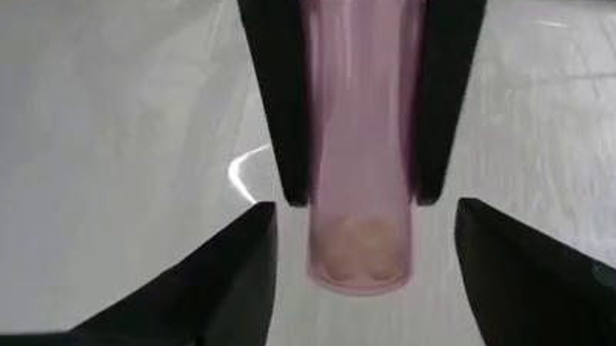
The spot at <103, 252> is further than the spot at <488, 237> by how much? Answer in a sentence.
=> With the spot at <488, 237> set to zero depth, the spot at <103, 252> sits at 187 mm.
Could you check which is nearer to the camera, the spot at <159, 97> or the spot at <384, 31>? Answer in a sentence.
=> Looking at the spot at <159, 97> and the spot at <384, 31>, what sits nearer the lens is the spot at <384, 31>.
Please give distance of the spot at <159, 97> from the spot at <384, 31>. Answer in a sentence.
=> Taking depth into account, the spot at <159, 97> and the spot at <384, 31> are 290 mm apart.
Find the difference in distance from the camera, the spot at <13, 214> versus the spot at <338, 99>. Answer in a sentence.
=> From the camera, the spot at <13, 214> is more distant than the spot at <338, 99> by 201 mm.
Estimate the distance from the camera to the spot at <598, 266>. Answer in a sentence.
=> The depth of the spot at <598, 266> is 74 mm.
